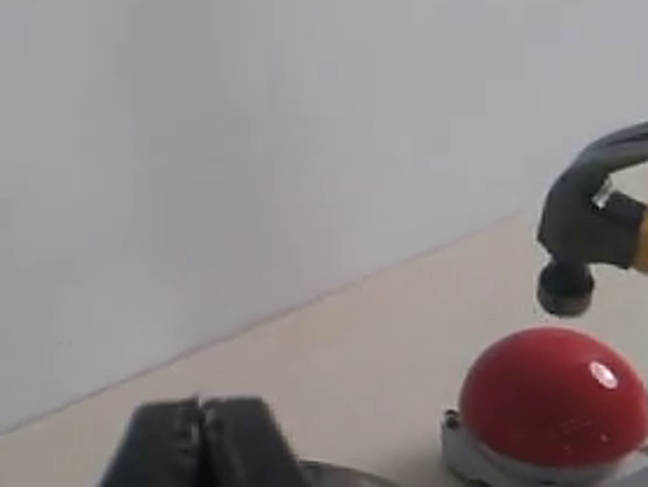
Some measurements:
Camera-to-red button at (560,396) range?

0.568 m.

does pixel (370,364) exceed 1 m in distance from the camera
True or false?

False.

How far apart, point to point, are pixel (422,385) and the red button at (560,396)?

0.132 m.

